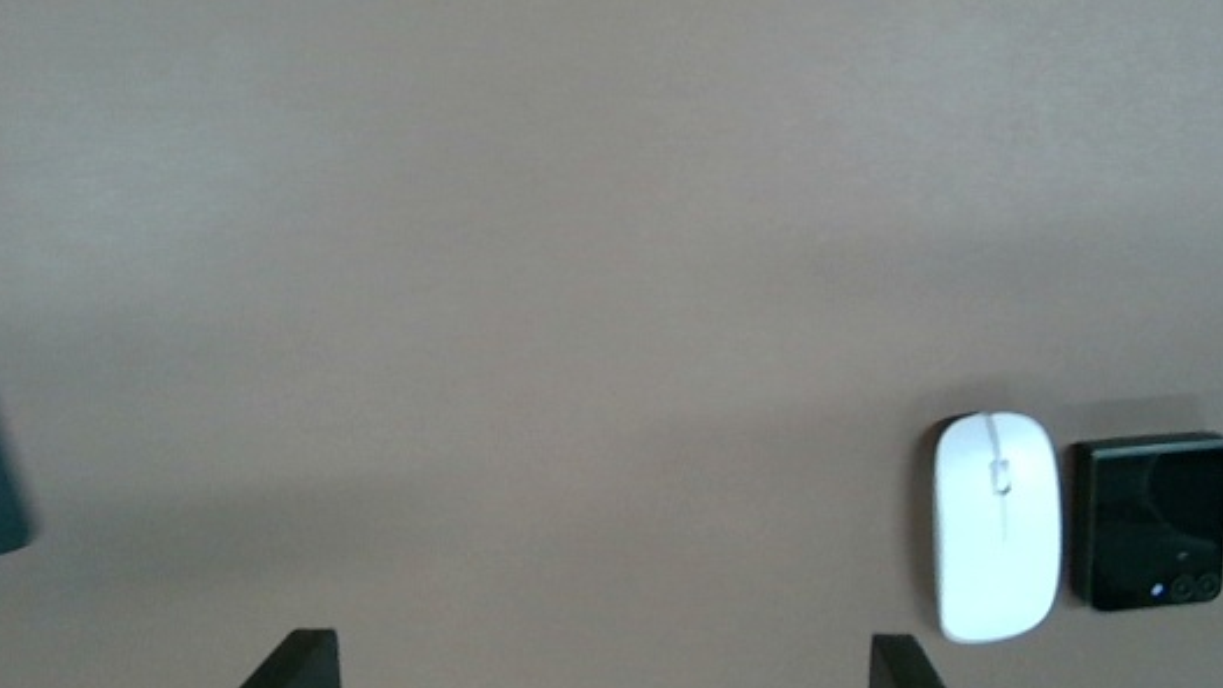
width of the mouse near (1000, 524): 2.4 inches
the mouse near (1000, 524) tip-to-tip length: 4.3 inches
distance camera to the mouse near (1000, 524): 16.2 inches
